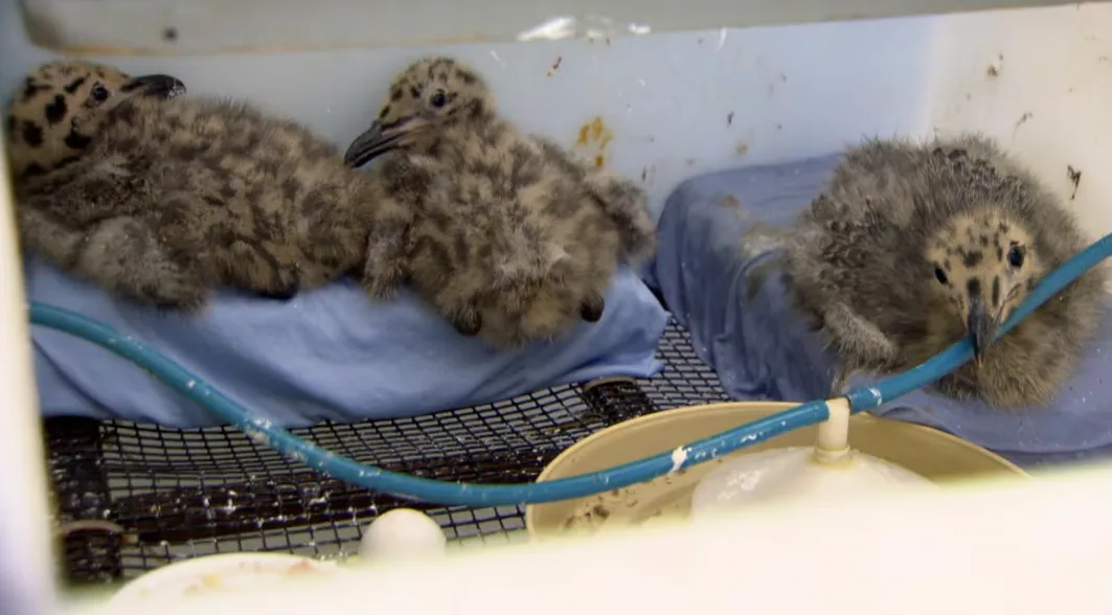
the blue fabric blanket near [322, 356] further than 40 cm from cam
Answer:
Yes.
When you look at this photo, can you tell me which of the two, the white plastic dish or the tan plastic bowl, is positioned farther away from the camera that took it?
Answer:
tan plastic bowl
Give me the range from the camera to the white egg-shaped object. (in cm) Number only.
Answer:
66.9
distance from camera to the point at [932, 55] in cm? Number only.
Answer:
120.2
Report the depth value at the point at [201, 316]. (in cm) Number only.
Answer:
93.7
